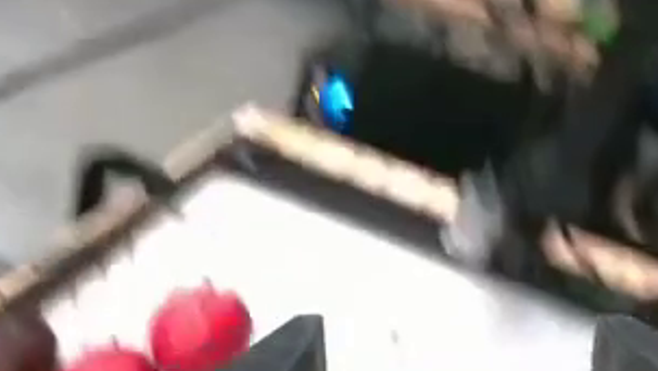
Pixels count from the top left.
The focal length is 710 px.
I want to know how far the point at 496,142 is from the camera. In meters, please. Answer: 1.99 m.
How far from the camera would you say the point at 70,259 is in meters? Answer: 0.63 m.
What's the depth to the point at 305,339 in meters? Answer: 0.09 m.
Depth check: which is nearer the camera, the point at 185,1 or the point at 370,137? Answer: The point at 370,137.
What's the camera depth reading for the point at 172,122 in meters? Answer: 2.87 m.
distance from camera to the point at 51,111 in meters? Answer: 2.68 m.
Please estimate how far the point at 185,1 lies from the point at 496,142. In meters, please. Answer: 2.69 m.
